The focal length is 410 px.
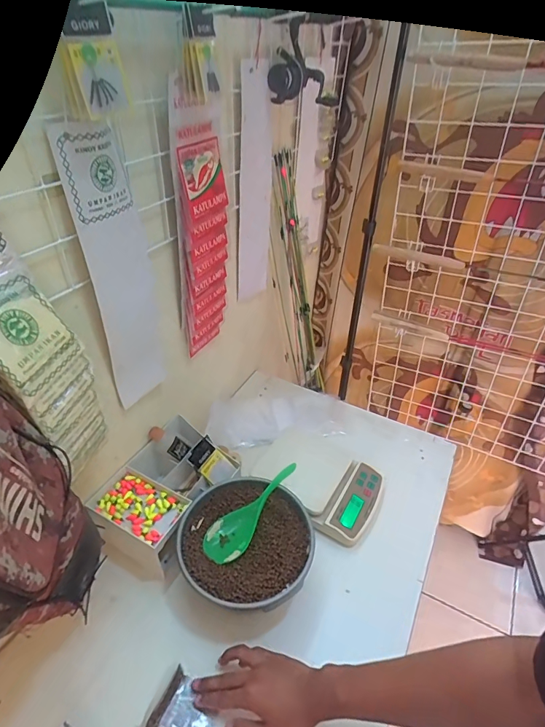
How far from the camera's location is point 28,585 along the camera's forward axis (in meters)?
0.356

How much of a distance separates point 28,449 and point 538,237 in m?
0.989

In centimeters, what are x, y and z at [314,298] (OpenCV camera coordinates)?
(12.9, -20.0, 127.2)

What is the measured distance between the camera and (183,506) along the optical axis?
655 millimetres

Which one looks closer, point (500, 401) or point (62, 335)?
point (62, 335)

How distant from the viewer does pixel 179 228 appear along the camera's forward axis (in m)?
0.609

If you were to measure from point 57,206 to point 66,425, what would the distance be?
0.244m

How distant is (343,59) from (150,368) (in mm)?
755

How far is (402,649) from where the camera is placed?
61.5 cm

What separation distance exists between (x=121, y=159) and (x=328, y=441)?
622 millimetres

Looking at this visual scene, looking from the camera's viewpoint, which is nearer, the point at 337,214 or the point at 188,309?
the point at 188,309

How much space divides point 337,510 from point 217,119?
649 mm

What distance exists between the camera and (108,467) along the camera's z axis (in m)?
0.661

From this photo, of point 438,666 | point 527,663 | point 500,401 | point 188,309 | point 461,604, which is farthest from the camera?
point 461,604

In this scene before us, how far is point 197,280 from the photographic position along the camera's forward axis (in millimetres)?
674

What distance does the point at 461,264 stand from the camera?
2.839 ft

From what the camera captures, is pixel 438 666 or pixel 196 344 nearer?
pixel 438 666

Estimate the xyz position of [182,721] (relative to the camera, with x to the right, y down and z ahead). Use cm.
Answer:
(-11.0, 43.7, 50.6)

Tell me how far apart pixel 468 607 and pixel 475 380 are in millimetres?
731

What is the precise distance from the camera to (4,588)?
323mm

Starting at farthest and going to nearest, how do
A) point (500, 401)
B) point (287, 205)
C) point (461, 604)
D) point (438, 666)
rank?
point (461, 604), point (500, 401), point (287, 205), point (438, 666)

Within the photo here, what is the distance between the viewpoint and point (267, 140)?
741 mm

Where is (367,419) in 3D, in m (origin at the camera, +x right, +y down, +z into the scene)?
(0.210, 0.123, 0.916)
